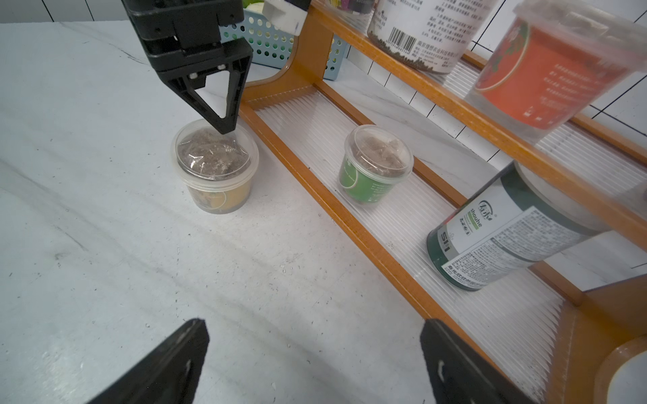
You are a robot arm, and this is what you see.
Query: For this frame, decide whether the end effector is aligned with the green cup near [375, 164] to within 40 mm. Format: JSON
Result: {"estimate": false}
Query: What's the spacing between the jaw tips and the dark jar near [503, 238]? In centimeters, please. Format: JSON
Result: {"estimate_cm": 18.6}
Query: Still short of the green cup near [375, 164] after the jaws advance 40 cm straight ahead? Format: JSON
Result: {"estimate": false}
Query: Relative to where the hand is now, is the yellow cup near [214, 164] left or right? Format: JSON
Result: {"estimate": "left"}
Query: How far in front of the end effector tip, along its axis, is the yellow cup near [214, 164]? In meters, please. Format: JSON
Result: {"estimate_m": 0.141}
